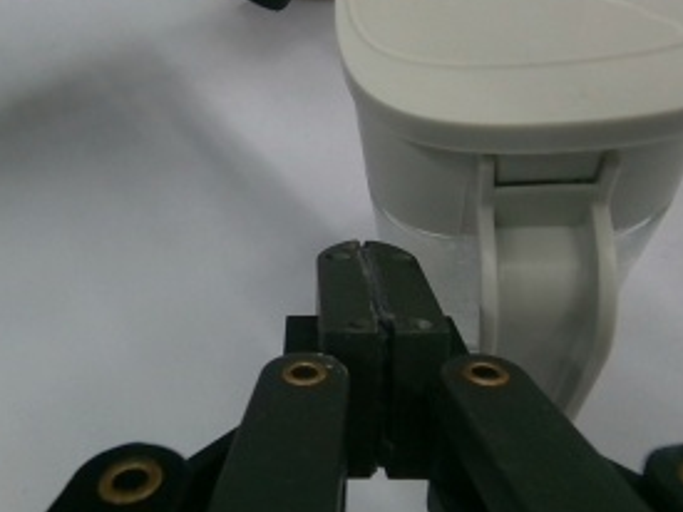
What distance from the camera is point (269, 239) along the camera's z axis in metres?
0.220

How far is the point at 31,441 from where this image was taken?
19.0 cm

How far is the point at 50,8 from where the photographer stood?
13.93 inches

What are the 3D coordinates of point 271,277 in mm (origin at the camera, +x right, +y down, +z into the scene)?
(-27, 8, 210)

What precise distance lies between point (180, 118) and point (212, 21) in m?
0.079

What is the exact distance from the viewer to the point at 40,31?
0.340 meters

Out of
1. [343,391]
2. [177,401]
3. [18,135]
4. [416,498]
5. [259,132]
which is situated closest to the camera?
[343,391]

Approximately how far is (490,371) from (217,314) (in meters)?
0.146

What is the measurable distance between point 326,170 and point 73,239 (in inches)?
4.66

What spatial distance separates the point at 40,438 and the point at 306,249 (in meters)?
0.120

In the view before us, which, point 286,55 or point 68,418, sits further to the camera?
point 286,55

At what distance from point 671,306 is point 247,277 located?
0.486 ft

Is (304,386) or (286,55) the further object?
(286,55)

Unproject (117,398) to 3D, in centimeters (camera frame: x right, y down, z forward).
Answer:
(-8.2, 5.2, 19.3)

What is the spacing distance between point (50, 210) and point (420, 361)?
9.09 inches

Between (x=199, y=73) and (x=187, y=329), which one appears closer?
(x=187, y=329)

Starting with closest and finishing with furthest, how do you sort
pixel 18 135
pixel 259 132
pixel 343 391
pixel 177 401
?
pixel 343 391
pixel 177 401
pixel 259 132
pixel 18 135

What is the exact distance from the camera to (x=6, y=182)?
0.267 meters

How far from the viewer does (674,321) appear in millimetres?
175

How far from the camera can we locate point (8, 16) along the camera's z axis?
35.8 cm

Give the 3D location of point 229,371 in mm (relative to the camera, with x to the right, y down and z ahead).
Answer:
(-40, 41, 191)

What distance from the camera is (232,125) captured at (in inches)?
10.26

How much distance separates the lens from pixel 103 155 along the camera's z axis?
26.5cm
